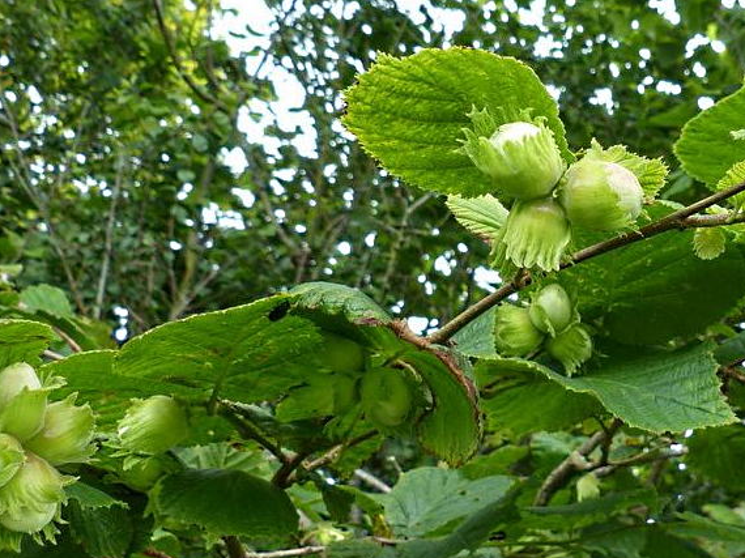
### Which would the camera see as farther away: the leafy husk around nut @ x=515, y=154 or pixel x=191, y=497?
pixel x=191, y=497

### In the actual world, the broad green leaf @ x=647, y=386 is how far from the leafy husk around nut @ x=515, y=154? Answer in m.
around 0.088m

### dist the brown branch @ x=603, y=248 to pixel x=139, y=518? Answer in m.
around 0.192m

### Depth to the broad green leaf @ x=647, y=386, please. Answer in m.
around 0.343m

